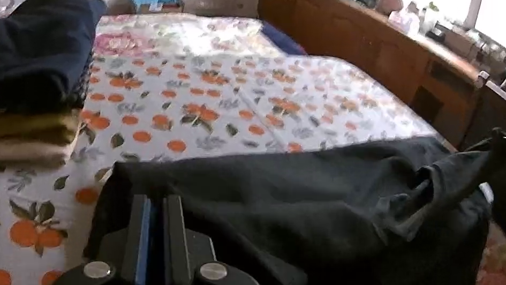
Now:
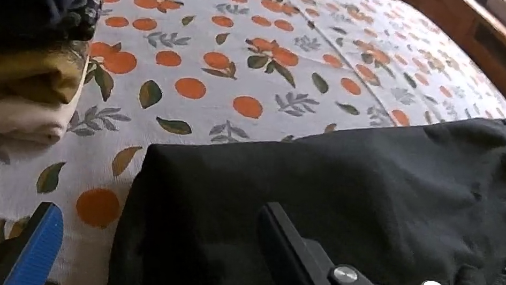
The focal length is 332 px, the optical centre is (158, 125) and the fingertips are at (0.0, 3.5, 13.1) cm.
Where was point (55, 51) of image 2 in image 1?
[63, 114]
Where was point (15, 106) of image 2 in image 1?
[39, 145]
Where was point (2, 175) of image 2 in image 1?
[33, 181]
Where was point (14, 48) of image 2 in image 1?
[39, 112]
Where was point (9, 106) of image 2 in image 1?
[35, 145]
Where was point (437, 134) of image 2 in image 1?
[324, 155]
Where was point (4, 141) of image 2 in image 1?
[32, 164]
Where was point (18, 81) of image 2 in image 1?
[41, 131]
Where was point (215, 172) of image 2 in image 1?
[149, 172]
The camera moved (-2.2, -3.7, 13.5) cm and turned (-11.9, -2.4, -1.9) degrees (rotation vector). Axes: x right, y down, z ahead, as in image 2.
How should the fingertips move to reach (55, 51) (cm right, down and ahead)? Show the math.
In image 1: (63, 114)
Lens distortion: small
With the camera's turn undone = (63, 114) rotated by (11.9, 2.4, 1.9) degrees = (77, 41)
Disparity in x = 77 - 55 = 22 px
Pixels from centre = 77 - 158 = -81 px
Depth = (focal length * move right - pixels from centre * move ahead) / disparity = (332 * (-2.2) - (-81) * 13.5) / 22 = (-730.4 - (-1093.5)) / 22 = 363.1 / 22 = 16.5 cm
Right of the camera ~ -5.4 cm
Down from the camera ~ -3.9 cm
From the fingertips = (right, down, depth) - fingertips = (-5.4, -3.9, 16.5) - (0.0, 3.5, 13.1) = (-5.4, -7.4, 3.4) cm
Would closing now pinch that exact spot? no
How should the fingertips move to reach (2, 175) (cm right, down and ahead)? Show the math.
In image 1: (33, 181)
Lens distortion: noticeable, but triangulation still works here
With the camera's turn undone = (33, 181) rotated by (11.9, 2.4, 1.9) degrees = (49, 107)
Disparity in y = 107 - 175 = -68 px
Pixels from centre = 107 - 125 = -18 px
Depth = (focal length * move down - pixels from centre * move ahead) / disparity = (332 * (-3.7) - (-18) * 13.5) / (-68) = (-1228.4 - (-243)) / (-68) = -985.4 / (-68) = 14.5 cm
Right of the camera ~ -7.4 cm
Down from the camera ~ 2.4 cm
From the fingertips = (right, down, depth) - fingertips = (-7.4, 2.4, 14.5) - (0.0, 3.5, 13.1) = (-7.4, -1.1, 1.4) cm
Would closing now pinch that exact spot? no
